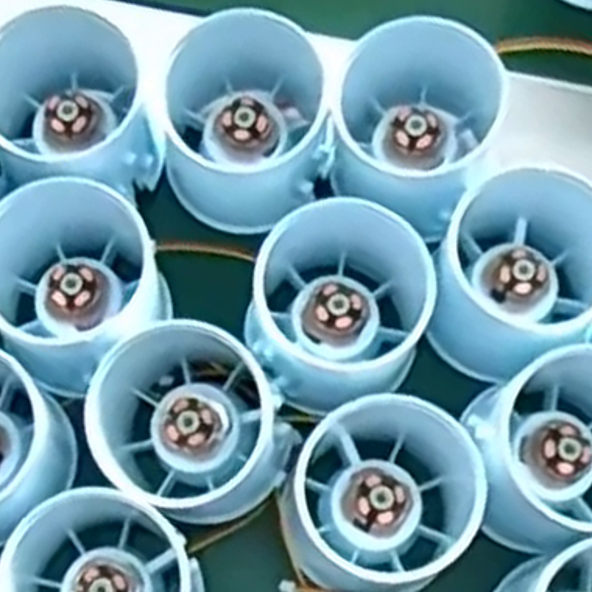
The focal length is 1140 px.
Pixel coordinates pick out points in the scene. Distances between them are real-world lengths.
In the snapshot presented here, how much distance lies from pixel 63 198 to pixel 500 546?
17.2cm

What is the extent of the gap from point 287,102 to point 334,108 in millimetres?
46

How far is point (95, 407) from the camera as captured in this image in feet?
1.03

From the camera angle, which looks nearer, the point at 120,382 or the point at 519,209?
the point at 120,382

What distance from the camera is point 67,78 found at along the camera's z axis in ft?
1.25

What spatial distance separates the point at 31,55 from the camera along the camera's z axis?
0.36m

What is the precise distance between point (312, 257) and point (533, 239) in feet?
0.23

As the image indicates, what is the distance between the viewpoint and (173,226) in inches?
15.58

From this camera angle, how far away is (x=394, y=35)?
355 millimetres

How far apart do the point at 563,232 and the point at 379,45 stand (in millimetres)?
84

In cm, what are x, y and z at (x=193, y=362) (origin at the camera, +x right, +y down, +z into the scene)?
(-3.2, 2.1, 36.1)

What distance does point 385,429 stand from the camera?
35.2cm

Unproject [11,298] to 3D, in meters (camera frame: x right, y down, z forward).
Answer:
(-0.090, 0.001, 0.361)

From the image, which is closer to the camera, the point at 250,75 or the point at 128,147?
the point at 128,147

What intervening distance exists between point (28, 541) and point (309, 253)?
0.13 m

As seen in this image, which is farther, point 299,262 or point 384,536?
point 299,262

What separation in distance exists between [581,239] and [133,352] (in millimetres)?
151

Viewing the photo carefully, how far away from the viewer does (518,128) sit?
0.42 meters

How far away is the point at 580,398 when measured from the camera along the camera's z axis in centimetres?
35.8

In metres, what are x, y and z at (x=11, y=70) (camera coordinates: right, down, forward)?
(-0.089, -0.070, 0.360)

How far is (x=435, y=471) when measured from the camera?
35.4cm
